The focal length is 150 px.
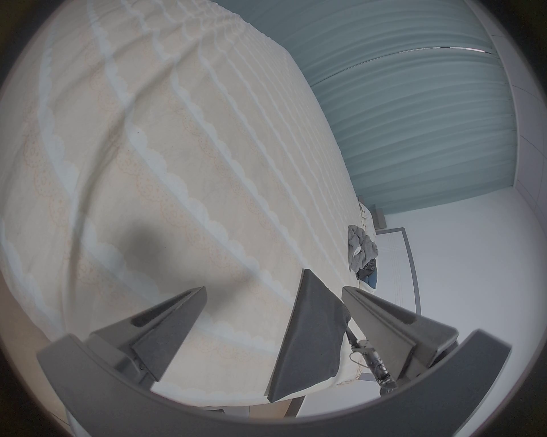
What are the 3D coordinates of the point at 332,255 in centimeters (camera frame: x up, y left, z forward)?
(-10.6, -17.4, 40.3)

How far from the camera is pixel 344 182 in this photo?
2.808ft

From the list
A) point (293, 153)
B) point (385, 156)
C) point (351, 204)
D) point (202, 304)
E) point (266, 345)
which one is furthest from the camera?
point (385, 156)

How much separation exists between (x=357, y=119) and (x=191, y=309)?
161.7cm

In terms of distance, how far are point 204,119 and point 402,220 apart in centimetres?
207.4

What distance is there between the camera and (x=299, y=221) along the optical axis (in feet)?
0.904

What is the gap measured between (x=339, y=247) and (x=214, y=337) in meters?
0.468

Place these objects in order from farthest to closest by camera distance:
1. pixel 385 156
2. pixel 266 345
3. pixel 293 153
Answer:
pixel 385 156 > pixel 293 153 > pixel 266 345

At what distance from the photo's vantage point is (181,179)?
11.7cm

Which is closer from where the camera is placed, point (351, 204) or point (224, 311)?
point (224, 311)

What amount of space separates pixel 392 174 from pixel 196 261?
1.831 m

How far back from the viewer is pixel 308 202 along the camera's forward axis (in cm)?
31.8

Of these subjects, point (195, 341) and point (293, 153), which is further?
point (293, 153)

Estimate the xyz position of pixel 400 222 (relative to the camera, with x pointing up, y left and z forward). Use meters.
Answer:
(-0.038, -1.530, 1.407)

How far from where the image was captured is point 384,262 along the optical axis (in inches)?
47.26

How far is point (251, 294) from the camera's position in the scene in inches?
6.14

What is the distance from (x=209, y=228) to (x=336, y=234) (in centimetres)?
43.5

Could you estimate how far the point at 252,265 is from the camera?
0.167 m

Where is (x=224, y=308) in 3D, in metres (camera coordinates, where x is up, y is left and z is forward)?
(-0.088, 0.047, 0.127)

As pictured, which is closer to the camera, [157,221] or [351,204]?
[157,221]

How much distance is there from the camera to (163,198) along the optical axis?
10.3 centimetres

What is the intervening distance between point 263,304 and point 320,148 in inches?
21.93

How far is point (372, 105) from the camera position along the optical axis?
93.8 centimetres
